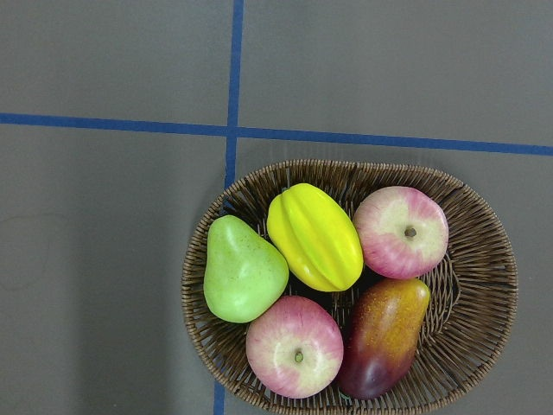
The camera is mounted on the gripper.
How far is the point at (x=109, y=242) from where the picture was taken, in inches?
It's about 15.2 inches away.
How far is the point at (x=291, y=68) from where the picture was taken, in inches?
It's about 16.0 inches away.
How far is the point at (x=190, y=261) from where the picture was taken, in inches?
It's about 13.9 inches away.
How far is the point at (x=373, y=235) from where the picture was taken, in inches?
It's about 13.1 inches away.
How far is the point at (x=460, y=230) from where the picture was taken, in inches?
It's about 15.6 inches away.
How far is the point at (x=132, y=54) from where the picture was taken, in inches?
It's about 15.4 inches away.
